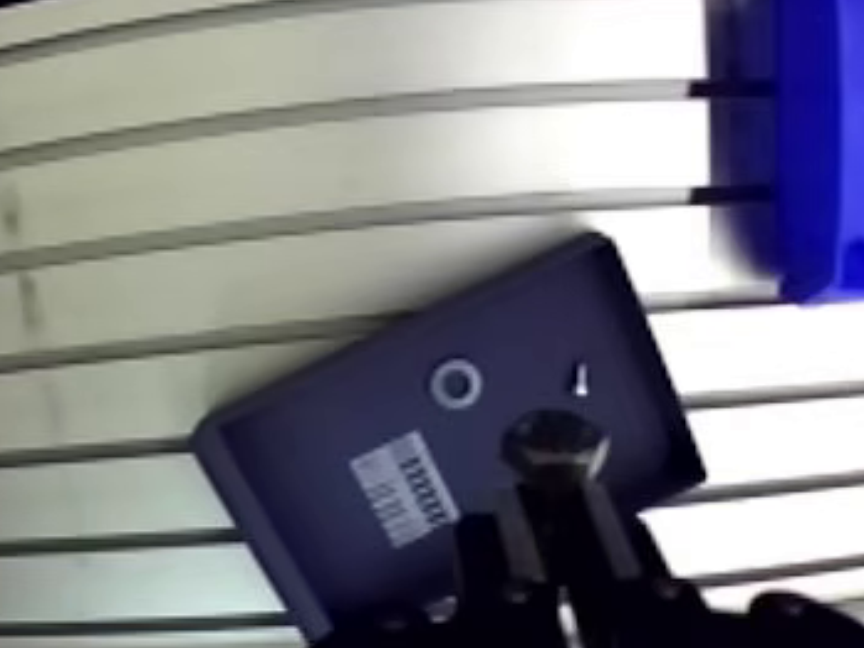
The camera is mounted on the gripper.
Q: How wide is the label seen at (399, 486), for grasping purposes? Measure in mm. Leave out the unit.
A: 36
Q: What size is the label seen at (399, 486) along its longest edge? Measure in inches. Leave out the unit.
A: 2.0
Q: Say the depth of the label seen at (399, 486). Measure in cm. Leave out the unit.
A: 45.5
